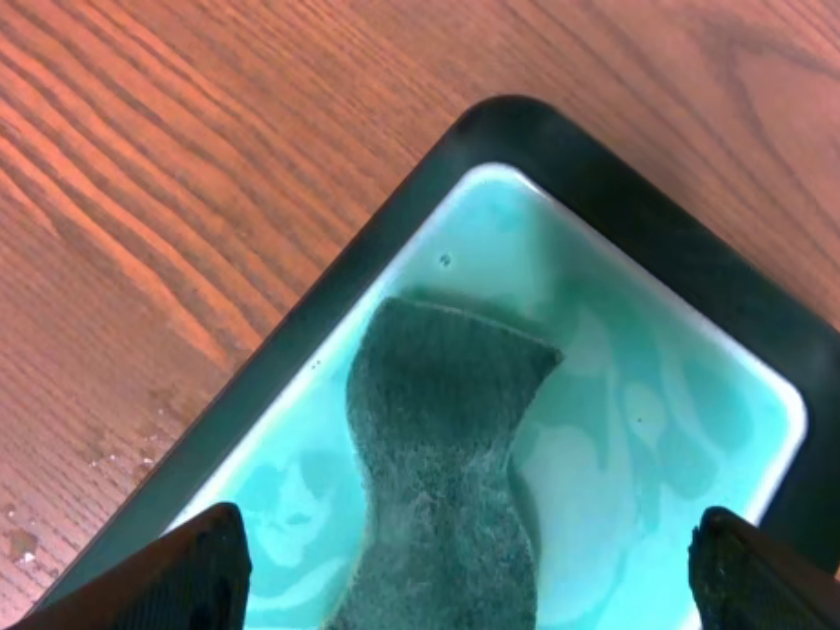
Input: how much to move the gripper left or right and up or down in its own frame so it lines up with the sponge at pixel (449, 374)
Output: left 0.2 inches, then down 0.9 inches
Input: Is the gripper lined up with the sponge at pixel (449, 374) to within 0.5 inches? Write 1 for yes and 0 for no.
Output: 0
